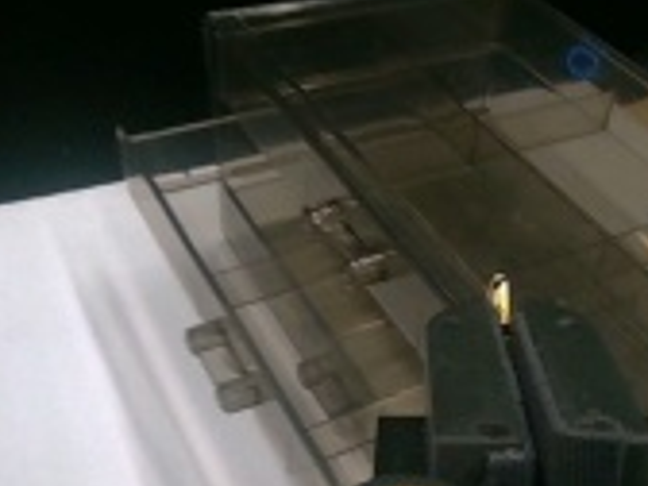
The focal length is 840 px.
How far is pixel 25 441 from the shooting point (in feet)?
0.974

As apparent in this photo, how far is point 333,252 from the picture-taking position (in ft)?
0.859

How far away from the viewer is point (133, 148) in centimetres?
32.3

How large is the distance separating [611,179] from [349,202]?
0.107 m

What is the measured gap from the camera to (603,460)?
71 millimetres

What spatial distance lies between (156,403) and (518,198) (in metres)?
0.151

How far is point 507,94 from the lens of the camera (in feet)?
1.182

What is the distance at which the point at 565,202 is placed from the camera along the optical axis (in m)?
0.281

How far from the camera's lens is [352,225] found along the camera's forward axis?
0.253 m

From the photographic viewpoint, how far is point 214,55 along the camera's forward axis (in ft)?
1.067

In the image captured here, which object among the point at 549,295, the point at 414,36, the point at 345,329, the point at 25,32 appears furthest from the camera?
the point at 25,32

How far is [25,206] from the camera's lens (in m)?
0.399

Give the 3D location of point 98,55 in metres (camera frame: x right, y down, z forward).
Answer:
(-0.263, -0.219, 1.049)

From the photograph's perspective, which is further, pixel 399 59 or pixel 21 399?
pixel 399 59

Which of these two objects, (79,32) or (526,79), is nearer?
(526,79)

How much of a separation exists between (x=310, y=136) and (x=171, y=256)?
69mm

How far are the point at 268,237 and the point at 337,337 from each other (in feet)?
0.201

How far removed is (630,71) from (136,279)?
21.6 centimetres

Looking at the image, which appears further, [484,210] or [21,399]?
[21,399]

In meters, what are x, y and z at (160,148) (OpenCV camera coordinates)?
(-0.060, -0.035, 0.328)

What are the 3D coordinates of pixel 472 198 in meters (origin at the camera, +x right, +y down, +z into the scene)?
(0.049, -0.014, 0.275)

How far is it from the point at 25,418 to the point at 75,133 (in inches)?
32.47

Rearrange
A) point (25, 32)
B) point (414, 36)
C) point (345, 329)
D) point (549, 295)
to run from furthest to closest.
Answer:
1. point (25, 32)
2. point (414, 36)
3. point (345, 329)
4. point (549, 295)
